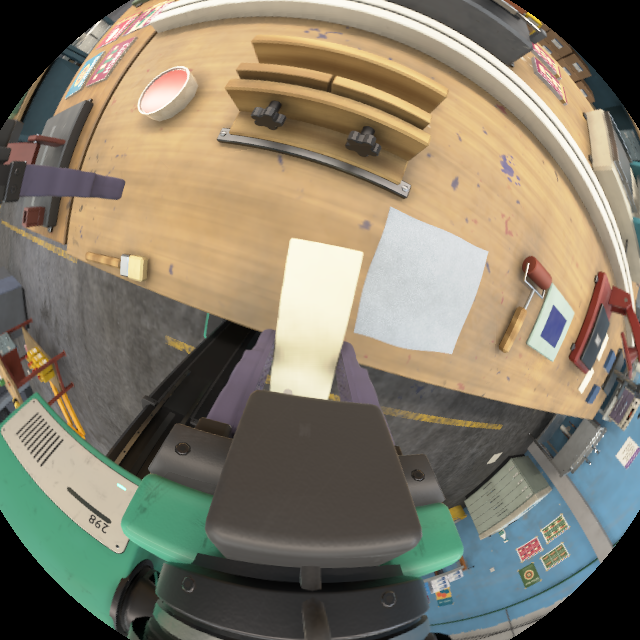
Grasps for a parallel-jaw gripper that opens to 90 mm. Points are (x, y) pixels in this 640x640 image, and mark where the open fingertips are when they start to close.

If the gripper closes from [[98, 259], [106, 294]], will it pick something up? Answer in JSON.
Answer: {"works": false, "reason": "finger_hits_object"}

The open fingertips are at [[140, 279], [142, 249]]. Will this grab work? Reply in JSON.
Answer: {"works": false, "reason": "off_balance"}

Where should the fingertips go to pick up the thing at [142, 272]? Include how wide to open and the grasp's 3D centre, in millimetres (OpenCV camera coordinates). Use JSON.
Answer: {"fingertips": [[113, 271], [115, 251]], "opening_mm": 41, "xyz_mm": [-391, -111, 289]}

